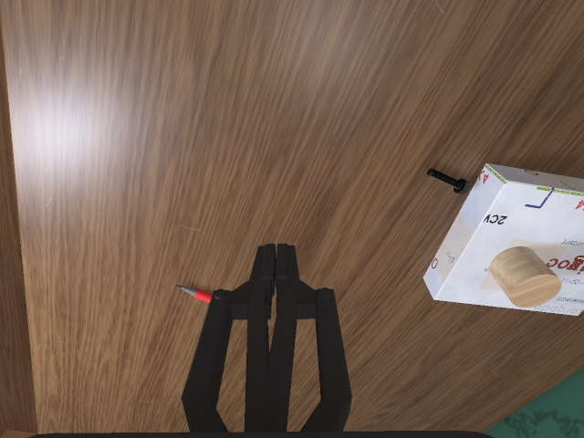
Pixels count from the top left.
Question: depth of pixel (380, 384) relative to the bolt at pixel (450, 181), how much more
A. 17 cm
B. 10 cm
Answer: A

Question: depth of pixel (48, 304) relative to the box at pixel (505, 224), how much more
A. 2 cm
B. 4 cm
C. 8 cm
Answer: C

Question: How far is the cylinder at pixel (525, 276) from where the picture was taken?
A. 12 cm
B. 85 cm
C. 23 cm
D. 44 cm
Answer: C

Question: depth of pixel (373, 191)
A. 25 cm
B. 13 cm
Answer: A

Question: Which lies at a shorter distance from the camera: pixel (421, 234) or pixel (380, 103)?
A. pixel (421, 234)
B. pixel (380, 103)
Answer: B

Question: What's the camera's distance to pixel (284, 78)?
A. 21 cm
B. 10 cm
Answer: A

